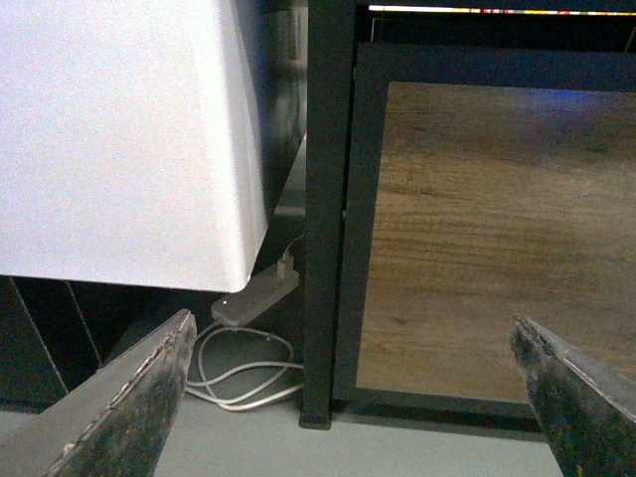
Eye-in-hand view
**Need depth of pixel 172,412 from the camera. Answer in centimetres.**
8.8

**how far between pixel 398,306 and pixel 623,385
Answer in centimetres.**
41.3

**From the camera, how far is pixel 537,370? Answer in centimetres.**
8.9

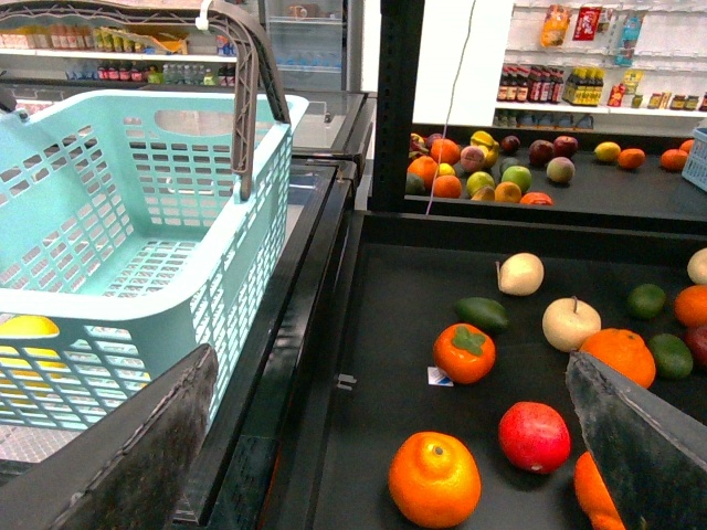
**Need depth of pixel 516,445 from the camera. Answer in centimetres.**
50.5

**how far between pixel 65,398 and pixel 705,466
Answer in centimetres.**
37.0

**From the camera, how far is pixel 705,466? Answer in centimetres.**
6.7

